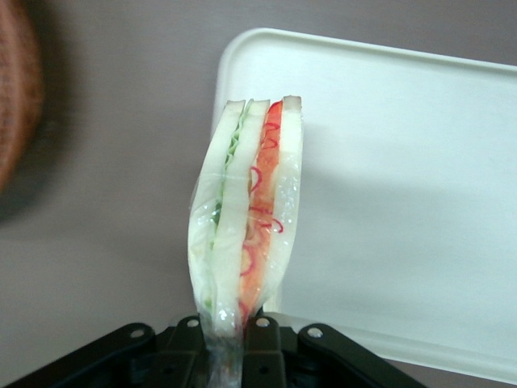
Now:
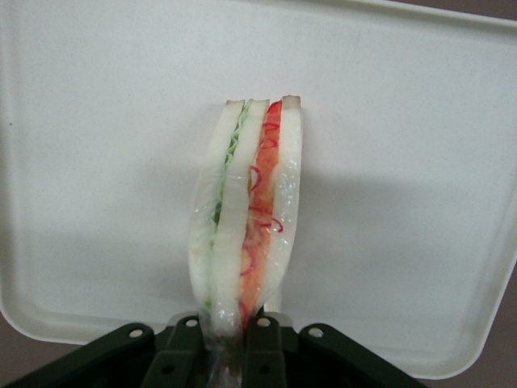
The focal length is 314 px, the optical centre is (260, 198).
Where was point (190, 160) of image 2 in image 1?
[367, 191]
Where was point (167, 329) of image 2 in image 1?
on the gripper
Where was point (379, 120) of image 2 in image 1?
out of view
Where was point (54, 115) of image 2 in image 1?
hidden
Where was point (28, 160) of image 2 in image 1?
hidden
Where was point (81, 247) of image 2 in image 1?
hidden
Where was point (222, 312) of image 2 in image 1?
moved
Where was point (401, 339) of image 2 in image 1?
out of view
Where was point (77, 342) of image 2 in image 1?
hidden
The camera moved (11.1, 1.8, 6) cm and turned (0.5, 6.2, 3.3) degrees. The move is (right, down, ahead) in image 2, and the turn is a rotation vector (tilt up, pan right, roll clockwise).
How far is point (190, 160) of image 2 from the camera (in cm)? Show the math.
In image 1: (367, 191)
Lens distortion: small
Corrected for the turn = (367, 191) rotated by (-0.5, -6.2, -3.3) degrees = (330, 189)
Parallax in x = 330 - 190 = 140 px
Pixels from centre = 330 - 260 = 70 px
Depth = (focal length · move right - pixels from centre · move ahead) / parallax = (314 · 11.1 - 70 · 6) / 140 = (3485.4 - 420) / 140 = 3065.4 / 140 = 21.9 cm
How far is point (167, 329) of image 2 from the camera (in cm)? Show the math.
In image 1: it moves with the camera, so can't triangulate
Depth ≈ 12.1 cm
